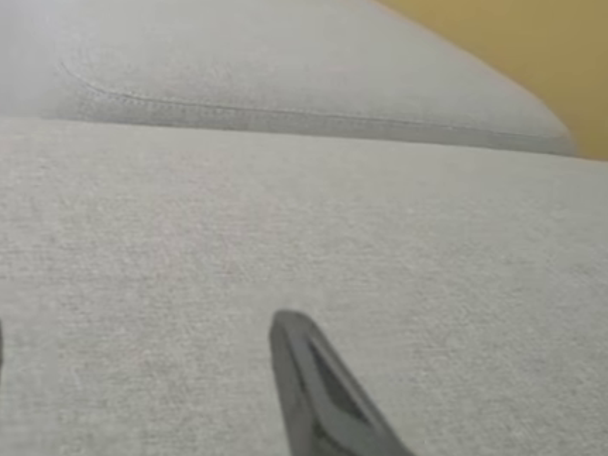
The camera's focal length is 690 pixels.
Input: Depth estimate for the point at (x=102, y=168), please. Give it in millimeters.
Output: 310 millimeters.
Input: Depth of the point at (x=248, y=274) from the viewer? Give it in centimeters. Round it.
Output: 26 centimeters.
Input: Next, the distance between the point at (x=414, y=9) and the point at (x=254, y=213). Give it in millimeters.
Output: 902 millimeters.
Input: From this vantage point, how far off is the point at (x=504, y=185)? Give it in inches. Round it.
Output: 17 inches.
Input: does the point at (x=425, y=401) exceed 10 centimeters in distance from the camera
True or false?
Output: True.
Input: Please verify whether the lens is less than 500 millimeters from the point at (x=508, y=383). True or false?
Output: True.
